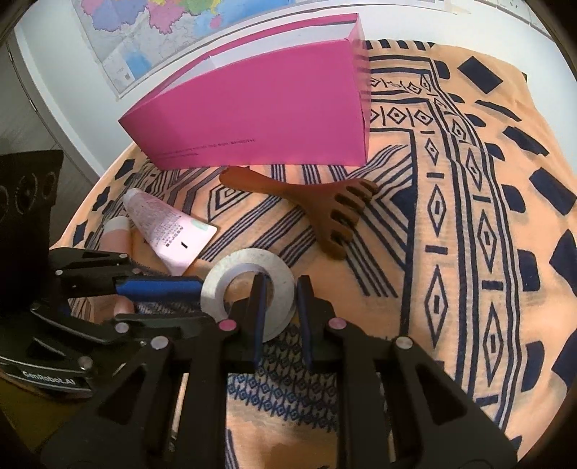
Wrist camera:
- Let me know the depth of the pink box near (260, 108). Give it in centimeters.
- Approximately 15.5 centimetres.
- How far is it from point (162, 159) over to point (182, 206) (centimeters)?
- 10.5 centimetres
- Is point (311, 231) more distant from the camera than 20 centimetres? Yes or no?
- No.
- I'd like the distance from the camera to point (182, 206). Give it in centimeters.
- Roughly 21.7 centimetres.
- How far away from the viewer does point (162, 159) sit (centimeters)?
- Approximately 26.6 centimetres.
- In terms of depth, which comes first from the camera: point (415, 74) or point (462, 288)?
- Point (462, 288) is the nearer one.
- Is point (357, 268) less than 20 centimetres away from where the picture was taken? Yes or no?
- Yes.
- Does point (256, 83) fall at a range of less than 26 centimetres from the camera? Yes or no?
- Yes.
